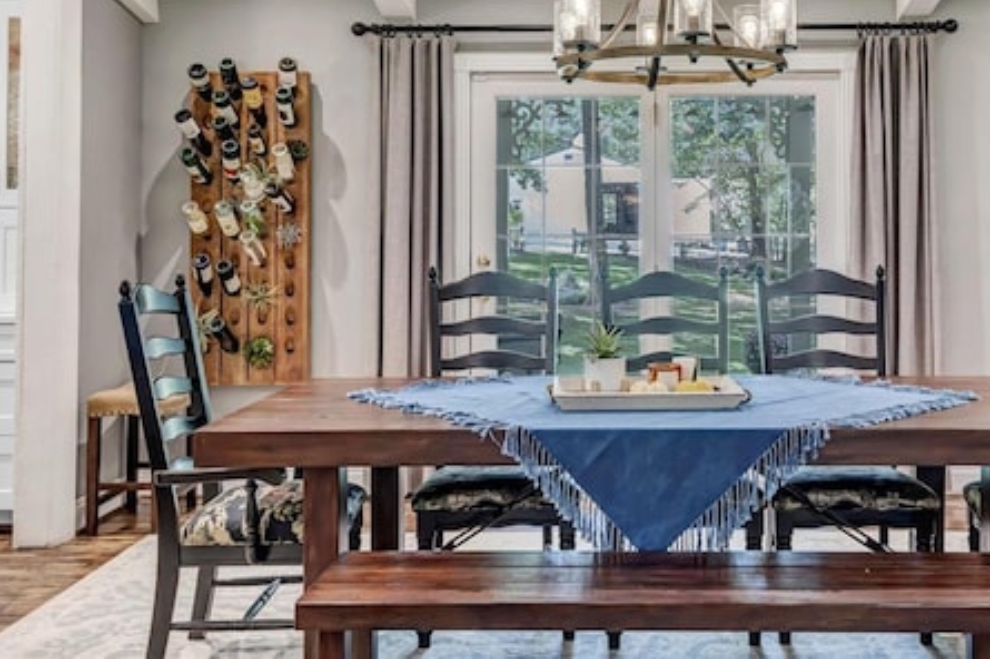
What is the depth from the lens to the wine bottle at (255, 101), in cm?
492.2
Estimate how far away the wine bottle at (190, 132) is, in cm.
484.0
